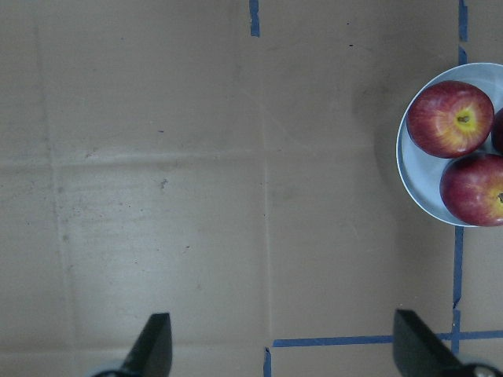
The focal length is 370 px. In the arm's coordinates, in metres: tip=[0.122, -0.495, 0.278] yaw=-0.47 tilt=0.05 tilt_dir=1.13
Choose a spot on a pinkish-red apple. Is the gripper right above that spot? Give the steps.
Pinkish-red apple: pixel (451, 114)
Where the gripper would land: (265, 225)
Gap right in the picture ≈ 0.180 m
Gap up in the picture ≈ 0.117 m
Picture right, in the arm's axes = (cos(yaw), sin(yaw)) = (cos(-0.47), sin(-0.47)) = (0.892, -0.453)
Picture up, in the arm's axes = (-sin(yaw), cos(yaw)) = (0.453, 0.892)
Move = gap right * picture right + gap up * picture up = 0.180 * (0.892, -0.453) + 0.117 * (0.453, 0.892) = (0.214, 0.023) m
New position = tip + move = (0.122, -0.495) + (0.214, 0.023) = (0.336, -0.472) m
Length of the move = sqrt(0.214^2 + 0.023^2) = 0.215 m
Lined up (within 0.02 m)? 0.215 >= 0.02, so no
